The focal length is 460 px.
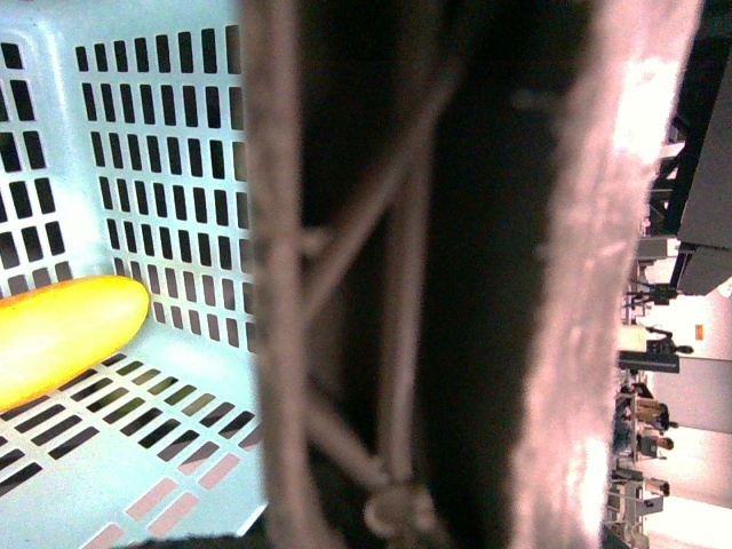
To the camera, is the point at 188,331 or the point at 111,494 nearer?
the point at 111,494

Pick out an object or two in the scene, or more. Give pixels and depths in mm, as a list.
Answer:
- mango (63, 336): 245 mm

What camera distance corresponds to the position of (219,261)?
0.929ft

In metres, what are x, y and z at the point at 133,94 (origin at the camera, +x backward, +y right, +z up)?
(-0.258, -0.132, 0.106)

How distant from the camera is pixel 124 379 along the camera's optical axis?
0.296m

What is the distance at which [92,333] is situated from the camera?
10.15 inches

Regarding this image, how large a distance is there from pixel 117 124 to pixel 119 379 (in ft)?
0.525

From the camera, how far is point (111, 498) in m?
0.223

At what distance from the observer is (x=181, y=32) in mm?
237

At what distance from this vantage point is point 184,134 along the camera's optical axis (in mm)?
258

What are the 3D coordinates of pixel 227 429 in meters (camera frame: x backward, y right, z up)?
(-0.261, -0.079, -0.086)

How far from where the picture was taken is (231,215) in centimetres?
26.9

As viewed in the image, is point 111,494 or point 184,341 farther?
point 184,341

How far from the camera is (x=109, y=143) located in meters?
0.278

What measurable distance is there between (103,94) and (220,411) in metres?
0.201

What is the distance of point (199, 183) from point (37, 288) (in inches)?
4.33

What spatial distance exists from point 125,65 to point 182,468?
0.730 feet
